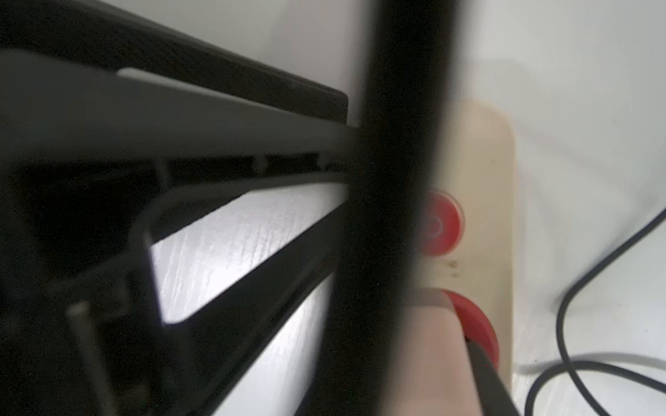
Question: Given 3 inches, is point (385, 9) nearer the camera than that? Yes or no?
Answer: No.

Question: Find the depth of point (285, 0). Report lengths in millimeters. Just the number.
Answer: 130

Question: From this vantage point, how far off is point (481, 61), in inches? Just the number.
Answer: 4.9

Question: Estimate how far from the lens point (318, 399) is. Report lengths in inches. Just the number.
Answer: 3.3

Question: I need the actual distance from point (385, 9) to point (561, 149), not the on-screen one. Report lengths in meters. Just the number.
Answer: 0.076

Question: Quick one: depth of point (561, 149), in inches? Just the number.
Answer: 4.9

